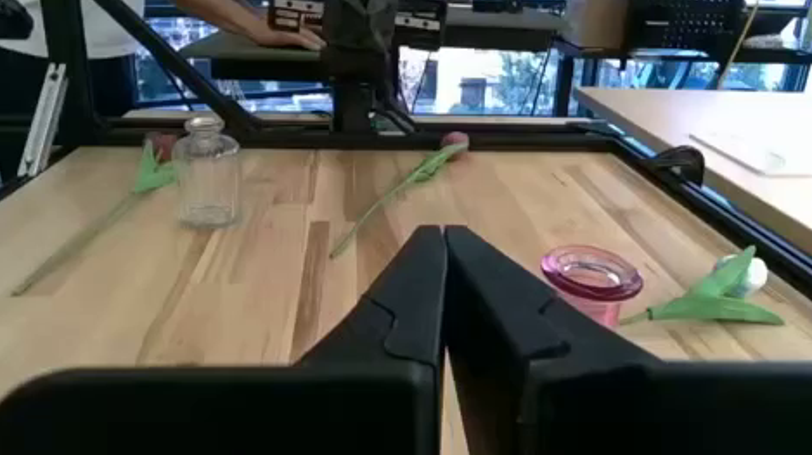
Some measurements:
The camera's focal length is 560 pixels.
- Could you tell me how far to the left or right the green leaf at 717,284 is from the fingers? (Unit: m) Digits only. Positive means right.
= 0.232
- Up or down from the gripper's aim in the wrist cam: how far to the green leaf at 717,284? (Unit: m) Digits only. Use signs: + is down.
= 0.185
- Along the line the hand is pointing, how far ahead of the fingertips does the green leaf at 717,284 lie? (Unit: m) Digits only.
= 0.262
